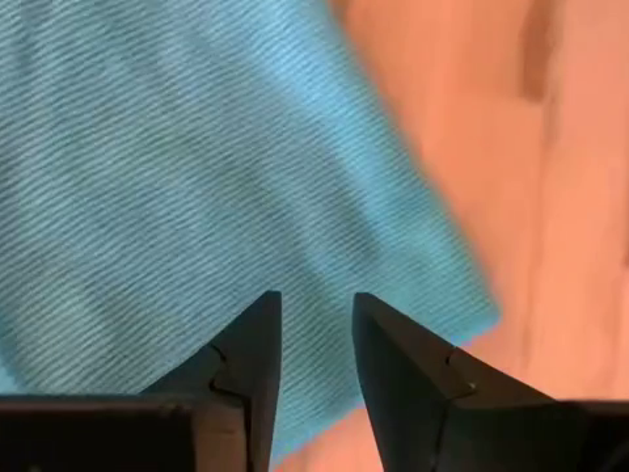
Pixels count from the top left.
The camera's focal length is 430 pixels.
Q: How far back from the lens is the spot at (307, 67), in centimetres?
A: 13.4 centimetres
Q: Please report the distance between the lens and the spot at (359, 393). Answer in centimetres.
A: 13.8 centimetres
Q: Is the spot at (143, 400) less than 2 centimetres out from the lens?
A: no
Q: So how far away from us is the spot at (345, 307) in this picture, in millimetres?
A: 137 millimetres
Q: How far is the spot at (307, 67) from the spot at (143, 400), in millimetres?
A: 121 millimetres
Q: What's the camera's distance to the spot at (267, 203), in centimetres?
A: 13.0 centimetres
